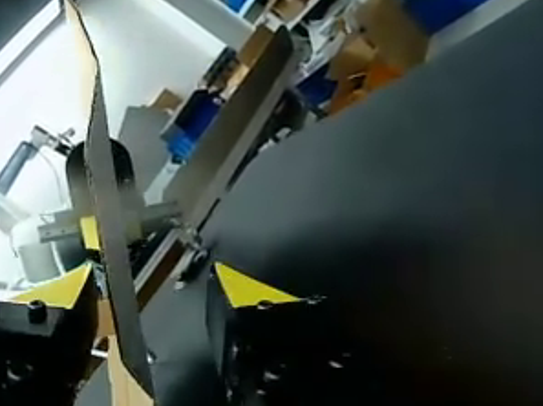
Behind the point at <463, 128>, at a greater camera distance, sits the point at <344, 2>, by 2.53 m.
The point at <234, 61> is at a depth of 3.42 m.
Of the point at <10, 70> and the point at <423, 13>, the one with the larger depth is the point at <10, 70>.
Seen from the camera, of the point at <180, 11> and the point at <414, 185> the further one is the point at <180, 11>.
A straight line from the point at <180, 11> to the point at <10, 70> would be 1.72 m long.
